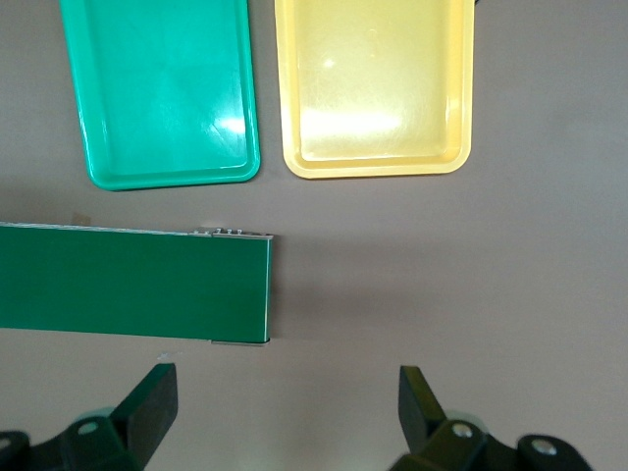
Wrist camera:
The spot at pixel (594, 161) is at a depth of 21.9 in.
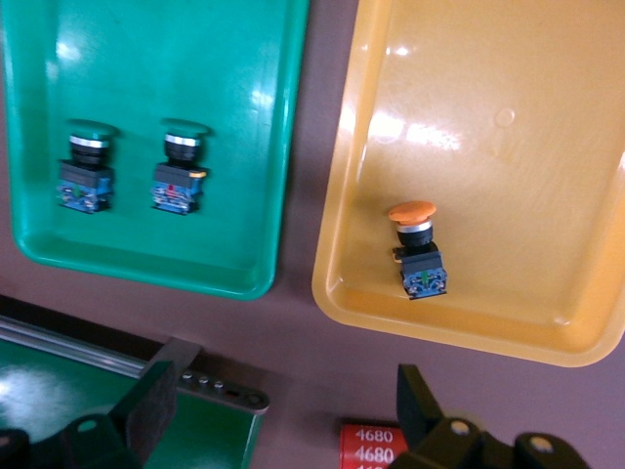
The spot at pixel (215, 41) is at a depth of 12.5 in.
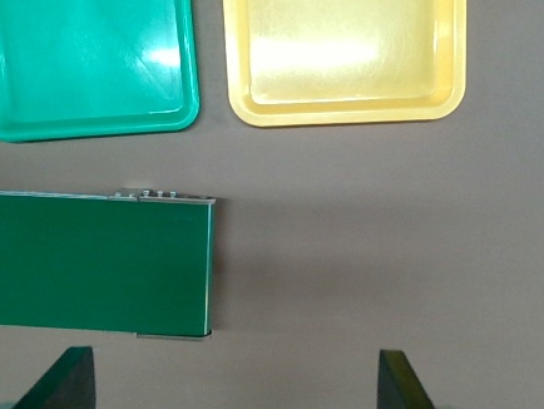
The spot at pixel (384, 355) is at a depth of 5.6 in.
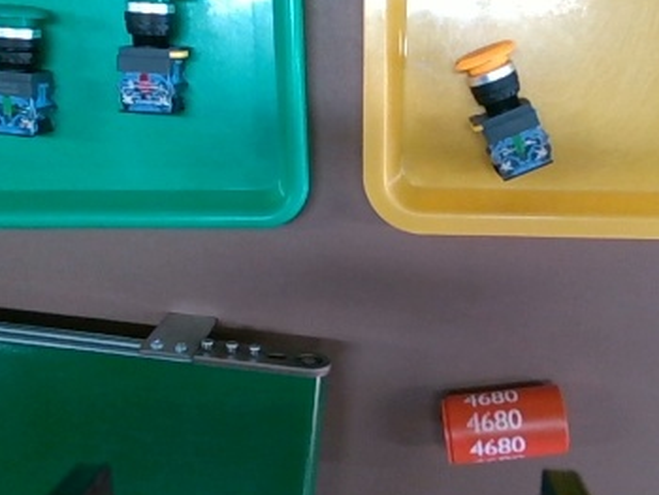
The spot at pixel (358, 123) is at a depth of 18.3 in.
